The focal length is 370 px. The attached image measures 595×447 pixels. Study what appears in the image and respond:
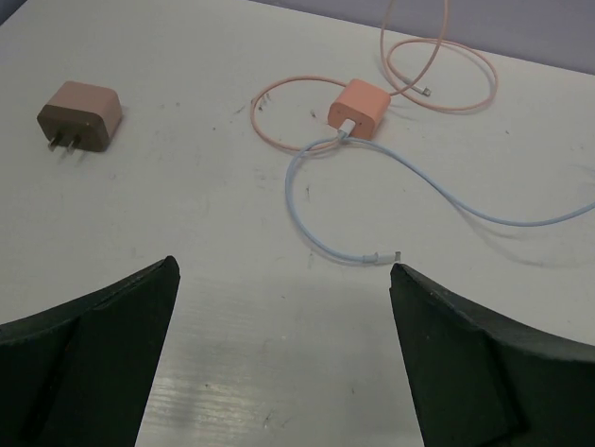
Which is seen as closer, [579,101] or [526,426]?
[526,426]

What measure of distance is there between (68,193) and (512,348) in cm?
27.6

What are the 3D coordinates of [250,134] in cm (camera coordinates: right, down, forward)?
(-3.9, -7.5, 31.2)

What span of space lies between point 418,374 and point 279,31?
389 mm

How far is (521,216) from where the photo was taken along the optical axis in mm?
309

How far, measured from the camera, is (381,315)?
241mm

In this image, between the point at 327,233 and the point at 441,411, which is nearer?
the point at 441,411

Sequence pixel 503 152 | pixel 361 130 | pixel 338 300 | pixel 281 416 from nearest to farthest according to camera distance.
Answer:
pixel 281 416
pixel 338 300
pixel 361 130
pixel 503 152

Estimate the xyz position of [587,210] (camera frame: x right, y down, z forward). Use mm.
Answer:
(254, -12, 319)

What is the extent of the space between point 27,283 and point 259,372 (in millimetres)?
148

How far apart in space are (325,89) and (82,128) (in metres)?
0.21

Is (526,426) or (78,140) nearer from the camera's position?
(526,426)

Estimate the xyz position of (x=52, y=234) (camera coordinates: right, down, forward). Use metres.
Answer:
(-0.158, 0.007, 0.237)

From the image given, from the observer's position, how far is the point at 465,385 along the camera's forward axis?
0.270 ft

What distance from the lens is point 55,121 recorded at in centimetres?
25.7

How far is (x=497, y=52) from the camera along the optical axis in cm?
44.9

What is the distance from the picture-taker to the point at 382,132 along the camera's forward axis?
1.112 feet

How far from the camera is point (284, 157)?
303mm

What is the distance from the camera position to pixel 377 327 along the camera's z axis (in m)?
0.24

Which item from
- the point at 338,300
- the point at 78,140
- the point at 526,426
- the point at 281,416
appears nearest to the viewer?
the point at 526,426

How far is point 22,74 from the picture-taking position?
31.0 cm

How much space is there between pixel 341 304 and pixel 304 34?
0.31m

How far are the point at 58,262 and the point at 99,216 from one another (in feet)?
0.13
